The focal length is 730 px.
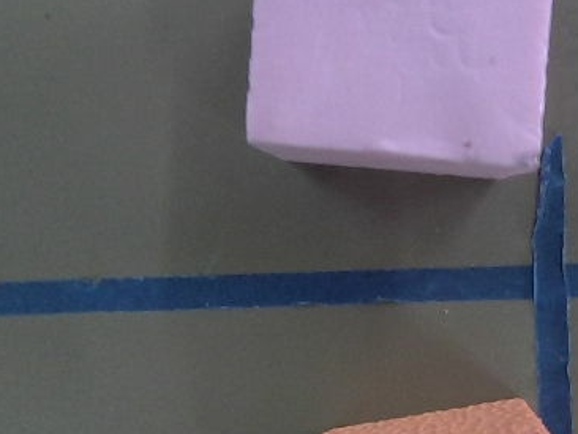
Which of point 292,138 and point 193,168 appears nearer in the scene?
point 292,138

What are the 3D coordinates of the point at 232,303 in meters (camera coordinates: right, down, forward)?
(-0.016, 0.026, 0.223)

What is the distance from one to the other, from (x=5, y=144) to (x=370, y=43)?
5.12 inches

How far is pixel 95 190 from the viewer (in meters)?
0.23

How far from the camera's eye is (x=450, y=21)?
0.15 m

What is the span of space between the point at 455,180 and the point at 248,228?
0.208ft

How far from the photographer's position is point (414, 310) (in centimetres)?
21.6

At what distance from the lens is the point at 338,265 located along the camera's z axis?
0.22 metres

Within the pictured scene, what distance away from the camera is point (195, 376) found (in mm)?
225

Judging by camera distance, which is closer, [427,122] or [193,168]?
[427,122]

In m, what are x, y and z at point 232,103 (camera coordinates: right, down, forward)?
(-0.017, -0.034, 0.223)

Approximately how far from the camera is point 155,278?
0.23m

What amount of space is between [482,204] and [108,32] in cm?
12.4

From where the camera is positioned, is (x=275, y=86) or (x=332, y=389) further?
(x=332, y=389)

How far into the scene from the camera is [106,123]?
228 mm

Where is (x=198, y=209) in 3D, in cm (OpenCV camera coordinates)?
(-2.7, -0.2, 22.4)

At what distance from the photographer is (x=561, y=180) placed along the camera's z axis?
0.21 meters

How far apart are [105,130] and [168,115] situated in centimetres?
2.0

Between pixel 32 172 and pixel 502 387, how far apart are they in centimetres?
15.5

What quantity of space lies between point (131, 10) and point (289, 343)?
0.364 feet

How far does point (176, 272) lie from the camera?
8.87 inches
